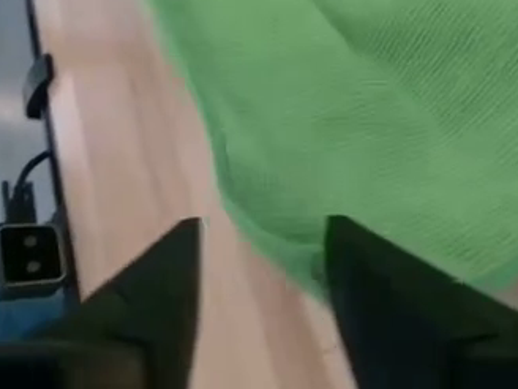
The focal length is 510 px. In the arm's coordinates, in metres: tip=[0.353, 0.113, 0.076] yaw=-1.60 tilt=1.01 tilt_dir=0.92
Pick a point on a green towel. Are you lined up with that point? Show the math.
Green towel: pixel (436, 19)
Spot straight below the gripper: (439, 236)
Offset right in the image ≈ 0.002 m
Offset up in the image ≈ 0.070 m
Image right, in the arm's axes = (cos(yaw), sin(yaw)) = (cos(-1.60), sin(-1.60)) = (-0.029, -1.000)
Image up, in the arm's axes = (-sin(yaw), cos(yaw)) = (1.000, -0.029)
Move = offset right × image right + offset up × image up = 0.002 × (-0.029, -1.000) + 0.070 × (1.000, -0.029) = (0.070, -0.004) m
New position = tip + move = (0.353, 0.113) + (0.070, -0.004) = (0.423, 0.109) m
Length of the move = √(0.070² + (-0.004)²) = 0.070 m
Lined up (within 0.02 m)? 0.070 ≥ 0.02, so no
